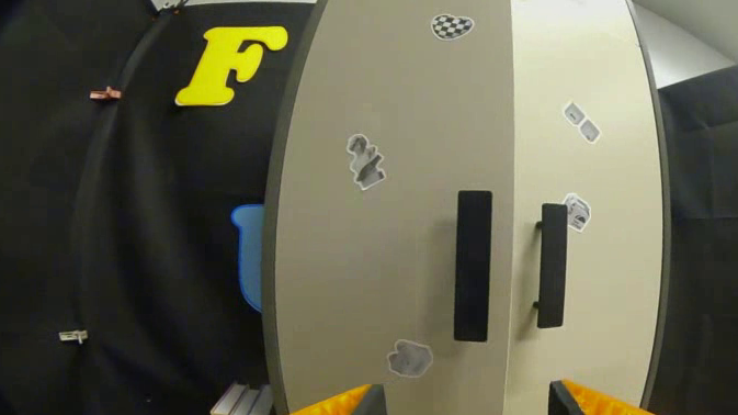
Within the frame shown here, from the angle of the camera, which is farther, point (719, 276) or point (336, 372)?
point (719, 276)

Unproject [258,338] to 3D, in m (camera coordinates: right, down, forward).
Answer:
(-0.303, 0.365, 0.815)

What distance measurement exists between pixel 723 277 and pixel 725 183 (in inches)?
14.42

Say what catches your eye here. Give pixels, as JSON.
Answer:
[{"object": "cabinet", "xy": [468, 238]}]

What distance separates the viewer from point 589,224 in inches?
13.86

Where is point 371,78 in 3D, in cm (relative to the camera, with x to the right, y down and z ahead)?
(-0.4, -14.6, 33.4)

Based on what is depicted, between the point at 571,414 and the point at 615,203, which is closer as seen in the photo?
the point at 571,414

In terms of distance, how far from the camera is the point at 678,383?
28.01 inches

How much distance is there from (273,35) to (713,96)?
1.511 m

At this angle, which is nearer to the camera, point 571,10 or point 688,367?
point 571,10

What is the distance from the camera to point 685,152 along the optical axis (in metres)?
0.857

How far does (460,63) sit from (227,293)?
0.789m

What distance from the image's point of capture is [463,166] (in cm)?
28.0

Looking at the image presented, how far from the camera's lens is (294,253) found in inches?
13.60

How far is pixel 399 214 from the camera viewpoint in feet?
0.983

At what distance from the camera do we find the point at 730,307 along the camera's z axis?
61.1 centimetres

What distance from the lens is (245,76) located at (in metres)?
0.886

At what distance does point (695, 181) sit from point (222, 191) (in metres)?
1.481
